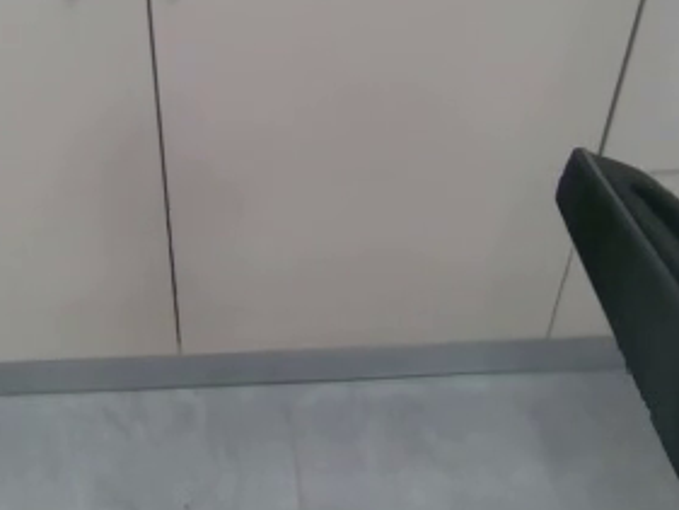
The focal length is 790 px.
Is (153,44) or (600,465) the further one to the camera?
(600,465)

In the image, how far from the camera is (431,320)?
2.913ft

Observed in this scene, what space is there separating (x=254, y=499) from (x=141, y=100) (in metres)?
0.447

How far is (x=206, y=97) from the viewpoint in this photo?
670 millimetres

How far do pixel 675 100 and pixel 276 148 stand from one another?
0.363 m

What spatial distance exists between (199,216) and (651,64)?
16.80 inches

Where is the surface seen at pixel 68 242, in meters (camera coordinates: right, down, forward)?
(-0.267, -0.012, 0.743)

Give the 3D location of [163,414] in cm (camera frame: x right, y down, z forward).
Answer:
(-21.3, 19.2, 93.1)

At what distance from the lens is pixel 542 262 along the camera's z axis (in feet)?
2.808

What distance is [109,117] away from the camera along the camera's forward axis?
0.666m

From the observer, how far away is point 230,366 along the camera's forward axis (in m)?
0.944

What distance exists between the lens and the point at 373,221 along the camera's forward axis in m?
0.786

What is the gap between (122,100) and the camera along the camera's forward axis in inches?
25.91

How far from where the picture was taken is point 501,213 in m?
0.804

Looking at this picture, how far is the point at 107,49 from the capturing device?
24.64 inches

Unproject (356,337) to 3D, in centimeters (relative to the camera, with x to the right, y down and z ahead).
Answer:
(1.5, 9.0, 88.8)

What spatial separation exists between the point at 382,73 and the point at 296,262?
0.720 feet

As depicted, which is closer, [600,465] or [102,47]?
[102,47]

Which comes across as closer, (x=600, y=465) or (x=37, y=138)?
(x=37, y=138)

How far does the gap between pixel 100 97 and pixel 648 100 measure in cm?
49.2

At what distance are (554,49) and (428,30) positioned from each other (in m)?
0.114
